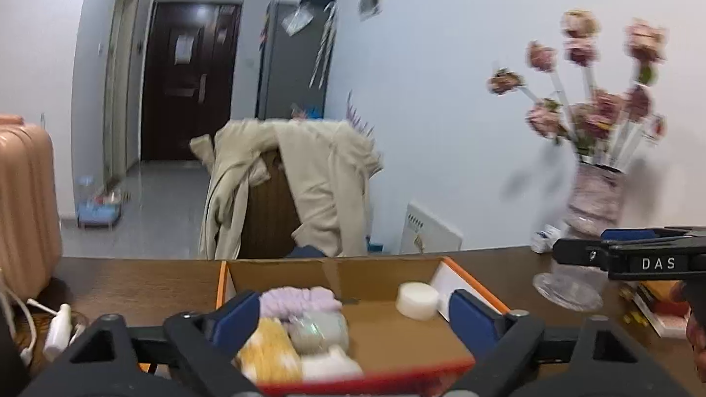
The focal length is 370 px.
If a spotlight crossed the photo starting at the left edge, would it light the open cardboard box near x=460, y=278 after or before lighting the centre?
After.
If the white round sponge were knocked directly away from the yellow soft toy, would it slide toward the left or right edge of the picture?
Right.
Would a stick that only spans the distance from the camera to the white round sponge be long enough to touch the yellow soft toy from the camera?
Yes.
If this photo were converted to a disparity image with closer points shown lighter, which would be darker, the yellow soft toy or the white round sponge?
The white round sponge.
